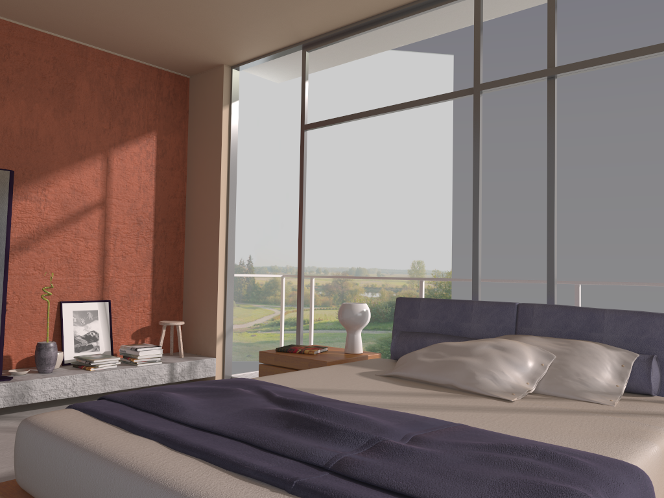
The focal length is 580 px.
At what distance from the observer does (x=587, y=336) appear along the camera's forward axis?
298cm

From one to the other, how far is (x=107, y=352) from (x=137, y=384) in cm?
53

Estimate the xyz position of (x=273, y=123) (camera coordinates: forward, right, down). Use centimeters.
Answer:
(2279, -230, -497)

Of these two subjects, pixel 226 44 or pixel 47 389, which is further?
pixel 226 44

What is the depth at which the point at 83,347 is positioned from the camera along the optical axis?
5.09 meters

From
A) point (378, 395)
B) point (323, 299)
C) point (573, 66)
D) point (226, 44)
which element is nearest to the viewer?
point (378, 395)

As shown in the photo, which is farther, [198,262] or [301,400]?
[198,262]

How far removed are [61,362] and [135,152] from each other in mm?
2082

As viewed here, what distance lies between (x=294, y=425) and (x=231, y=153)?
167 inches

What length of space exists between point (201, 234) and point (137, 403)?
12.2 feet

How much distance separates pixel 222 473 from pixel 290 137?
22.0 m

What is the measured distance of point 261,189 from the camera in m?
22.6

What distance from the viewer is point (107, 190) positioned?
5.38 meters

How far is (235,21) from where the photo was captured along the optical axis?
4.72 meters

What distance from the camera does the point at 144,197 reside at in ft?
18.6

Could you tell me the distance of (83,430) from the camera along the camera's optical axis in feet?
6.27

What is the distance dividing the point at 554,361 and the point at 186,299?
410cm

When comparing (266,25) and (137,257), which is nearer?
(266,25)

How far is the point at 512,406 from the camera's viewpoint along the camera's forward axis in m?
2.37

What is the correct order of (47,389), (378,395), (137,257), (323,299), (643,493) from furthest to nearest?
(323,299)
(137,257)
(47,389)
(378,395)
(643,493)

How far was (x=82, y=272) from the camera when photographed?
5.19m

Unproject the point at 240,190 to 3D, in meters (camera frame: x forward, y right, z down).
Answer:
(22.48, -3.59, -2.29)

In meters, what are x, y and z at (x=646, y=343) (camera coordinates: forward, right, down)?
(2.80, 1.53, 0.46)
